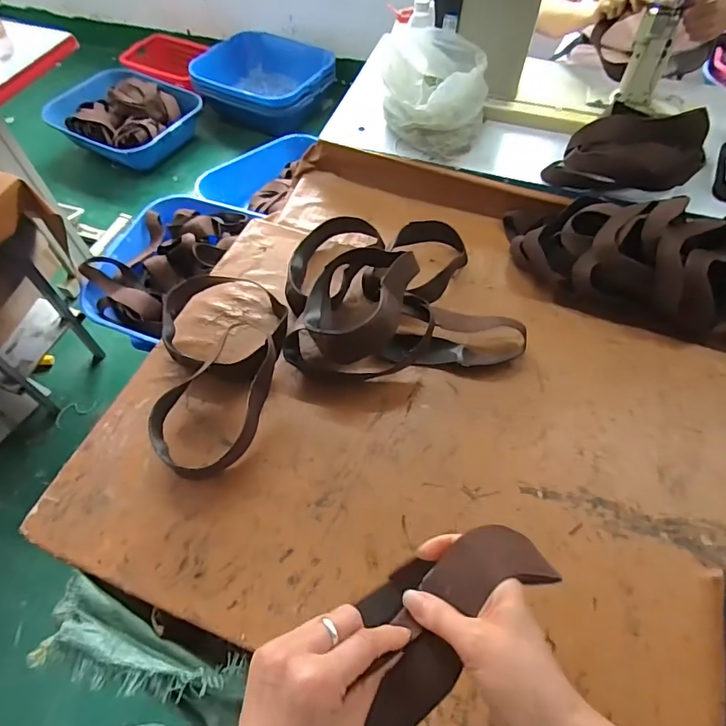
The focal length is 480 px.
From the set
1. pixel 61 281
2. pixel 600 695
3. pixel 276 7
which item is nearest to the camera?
pixel 600 695

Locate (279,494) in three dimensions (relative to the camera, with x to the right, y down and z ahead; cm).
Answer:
(-11.9, 18.8, 68.1)

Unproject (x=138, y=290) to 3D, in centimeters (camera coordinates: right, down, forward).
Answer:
(-63.5, -20.5, 134.2)

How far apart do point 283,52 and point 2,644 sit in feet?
8.129

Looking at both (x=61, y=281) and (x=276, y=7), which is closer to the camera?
(x=61, y=281)

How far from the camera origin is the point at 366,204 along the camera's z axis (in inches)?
40.52

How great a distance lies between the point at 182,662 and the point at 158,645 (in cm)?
3.9

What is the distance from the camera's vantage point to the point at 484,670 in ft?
0.998

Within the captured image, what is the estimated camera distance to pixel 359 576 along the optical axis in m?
0.633

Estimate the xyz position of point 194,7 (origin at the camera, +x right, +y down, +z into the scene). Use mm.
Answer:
(-780, -1641, 2197)

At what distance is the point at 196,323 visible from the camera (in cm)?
84.0

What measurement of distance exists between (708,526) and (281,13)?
2473 mm

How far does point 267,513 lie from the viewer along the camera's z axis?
0.669 meters

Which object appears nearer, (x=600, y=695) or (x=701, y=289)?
(x=600, y=695)

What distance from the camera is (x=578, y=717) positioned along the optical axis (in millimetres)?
290

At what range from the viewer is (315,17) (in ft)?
6.902

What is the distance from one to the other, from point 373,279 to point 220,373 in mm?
307

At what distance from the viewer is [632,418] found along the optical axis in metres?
0.751

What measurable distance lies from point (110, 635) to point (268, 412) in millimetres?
348

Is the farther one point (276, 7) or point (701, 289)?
point (276, 7)

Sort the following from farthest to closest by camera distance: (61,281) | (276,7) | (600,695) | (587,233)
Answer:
(276,7), (61,281), (587,233), (600,695)

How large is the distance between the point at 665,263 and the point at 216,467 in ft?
2.489

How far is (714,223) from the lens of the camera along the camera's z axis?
0.782 metres
